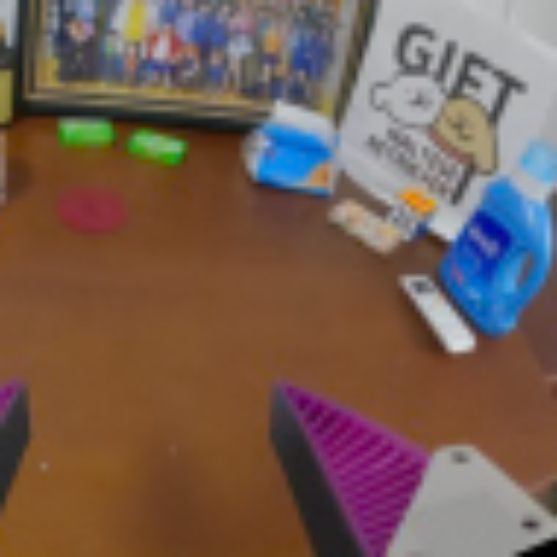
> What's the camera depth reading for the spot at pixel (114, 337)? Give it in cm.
approximately 48.4 centimetres
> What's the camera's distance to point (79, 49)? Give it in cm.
approximately 72.0 centimetres
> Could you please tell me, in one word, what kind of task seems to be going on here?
Manipulation
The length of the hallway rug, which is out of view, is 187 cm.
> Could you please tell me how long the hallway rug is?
The hallway rug is 187 cm long.
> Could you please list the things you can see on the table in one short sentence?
I can see two green objects, a flat red disc, a blue and white carton-like item, a small beige item with an orange piece near it, a slim white object, a blue bottle, a framed picture and a white printed bag or panel.
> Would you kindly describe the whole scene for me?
A robot gripper with purple ridged inner surfaces reaches over a brown tabletop. Several small items are spread around the far and right sides of the table, including a blue bottle and a pair of green objects. Behind them stand a framed group picture and a white bag or panel printed with cartoon animals.
